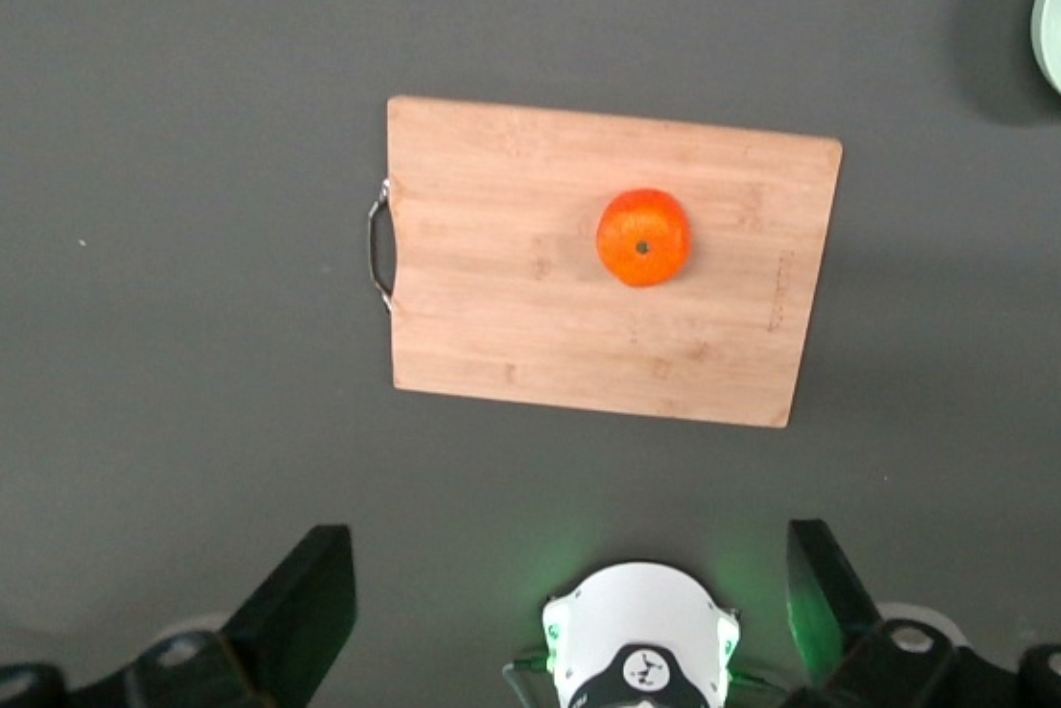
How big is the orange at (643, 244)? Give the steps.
Actual size ≈ 7.0 cm
Opposite edges: (643, 188), (643, 284)
Size in pixels = 284 − 188 = 96 px
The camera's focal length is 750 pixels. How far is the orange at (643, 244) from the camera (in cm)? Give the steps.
Depth = focal length × actual size ÷ size in pixels = 750 × 7.0 ÷ 96 = 54.7 cm
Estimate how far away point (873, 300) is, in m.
0.589
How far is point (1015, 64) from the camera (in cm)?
52.3
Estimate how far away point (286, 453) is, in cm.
66.1
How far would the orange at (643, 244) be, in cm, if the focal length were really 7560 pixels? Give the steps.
Depth = focal length × actual size ÷ size in pixels = 7560 × 7.0 ÷ 96 = 551.2 cm
